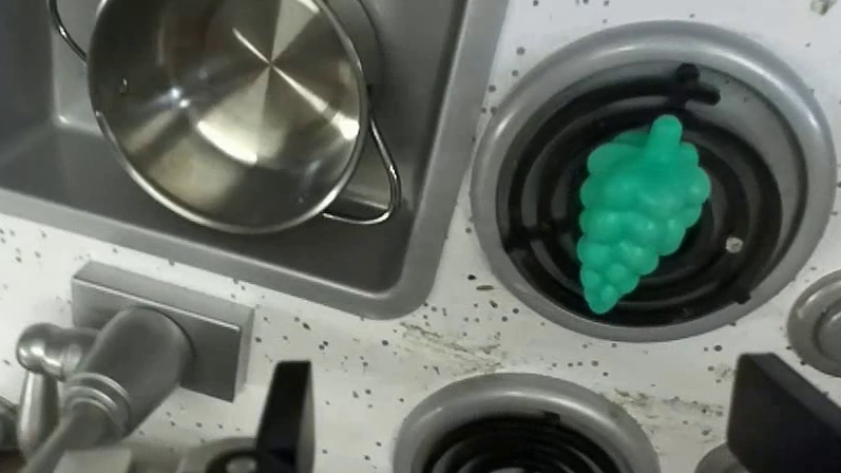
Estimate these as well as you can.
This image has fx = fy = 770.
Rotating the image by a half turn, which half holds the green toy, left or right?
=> left
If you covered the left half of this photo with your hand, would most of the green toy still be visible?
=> yes
